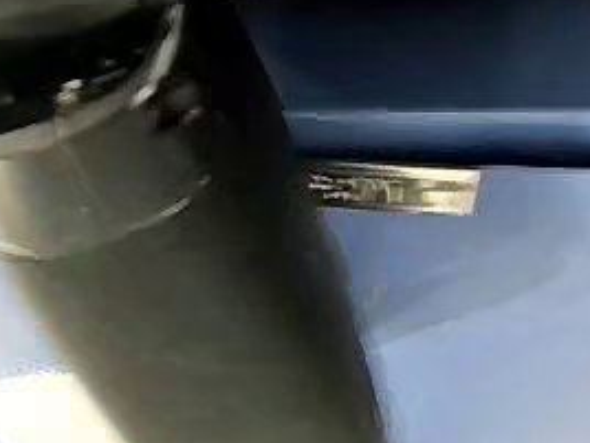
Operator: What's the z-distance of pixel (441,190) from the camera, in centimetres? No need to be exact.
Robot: ~10 cm.
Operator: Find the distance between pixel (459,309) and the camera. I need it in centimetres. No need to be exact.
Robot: ~12 cm.
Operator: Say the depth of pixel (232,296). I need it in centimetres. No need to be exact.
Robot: ~6 cm.
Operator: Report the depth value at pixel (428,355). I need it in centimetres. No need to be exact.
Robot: ~13 cm.
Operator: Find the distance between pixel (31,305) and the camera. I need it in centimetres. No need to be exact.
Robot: ~6 cm.
